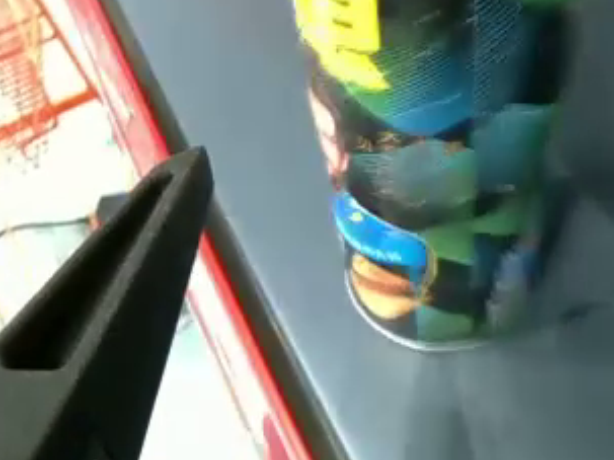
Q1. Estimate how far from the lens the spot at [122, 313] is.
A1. 0.092 m

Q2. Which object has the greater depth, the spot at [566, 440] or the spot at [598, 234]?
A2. the spot at [598, 234]

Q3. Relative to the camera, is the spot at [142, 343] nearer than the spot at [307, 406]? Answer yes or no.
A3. yes

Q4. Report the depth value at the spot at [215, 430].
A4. 1.142 m

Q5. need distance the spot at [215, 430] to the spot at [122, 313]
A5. 1.104 m

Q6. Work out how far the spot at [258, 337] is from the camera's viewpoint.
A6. 0.245 m

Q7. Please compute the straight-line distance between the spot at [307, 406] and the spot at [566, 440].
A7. 0.085 m

